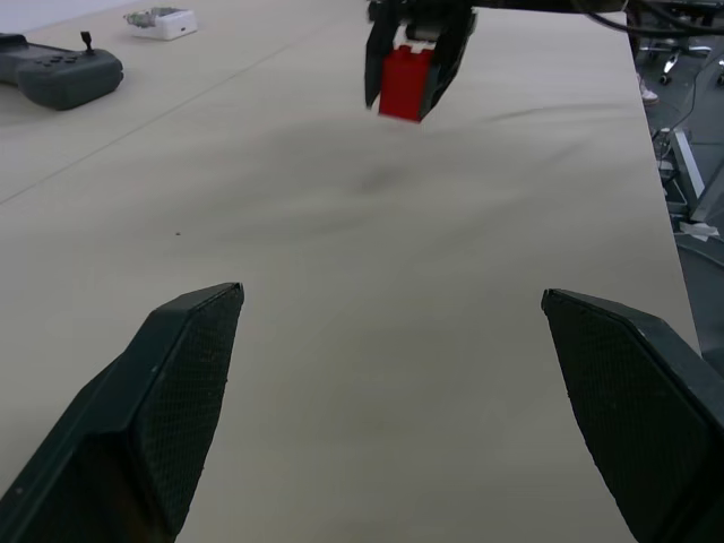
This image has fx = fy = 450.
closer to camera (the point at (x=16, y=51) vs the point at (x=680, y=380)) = point at (x=680, y=380)
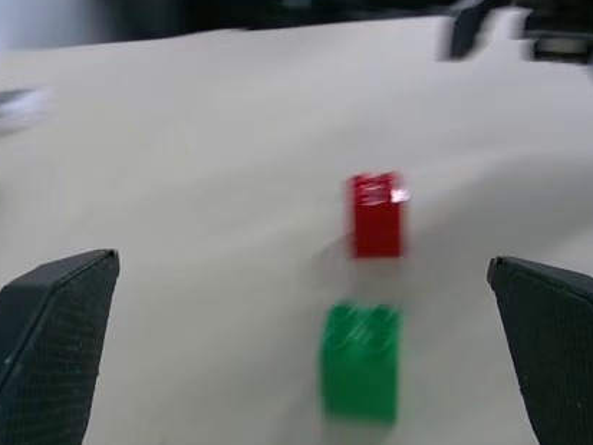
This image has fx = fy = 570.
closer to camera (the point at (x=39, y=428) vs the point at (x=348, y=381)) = point at (x=39, y=428)
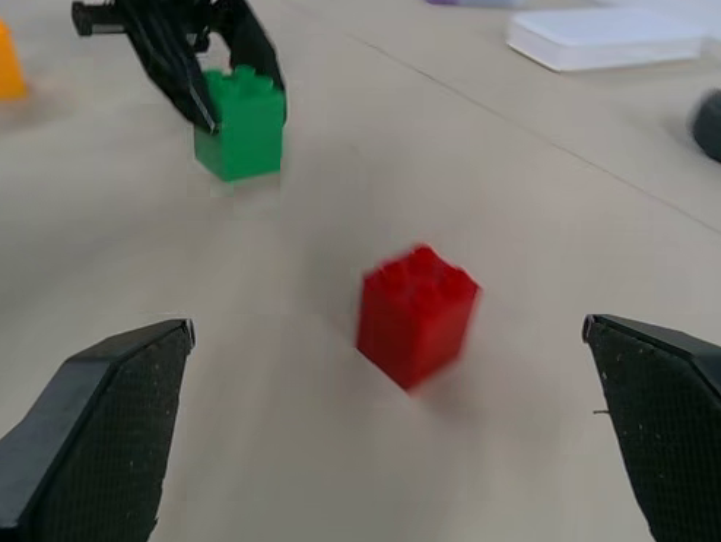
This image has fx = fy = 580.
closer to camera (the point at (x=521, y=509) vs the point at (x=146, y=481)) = point at (x=146, y=481)
